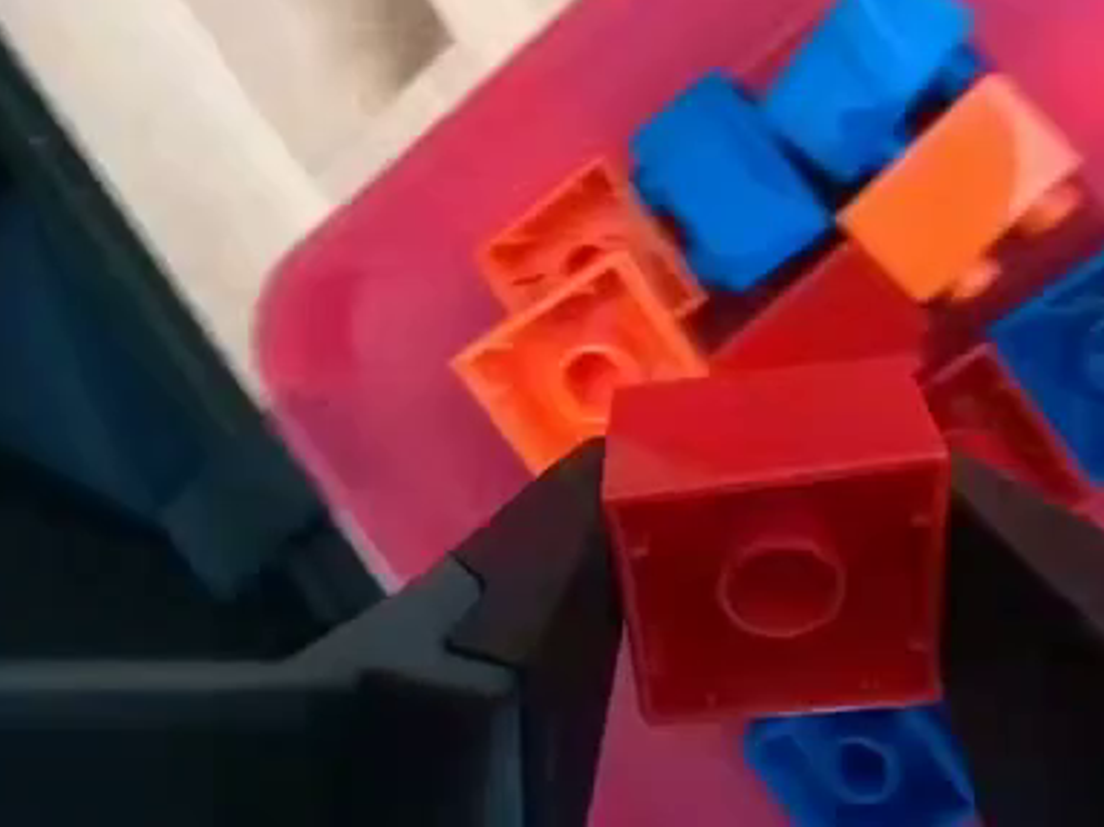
(1) teleop here, will the red block near (773, 465) fit between the pads at 13 mm open?
Solution: Nope
(2) The red block near (773, 465) — depth? Use mm. Leave out the unit.
Solution: 86
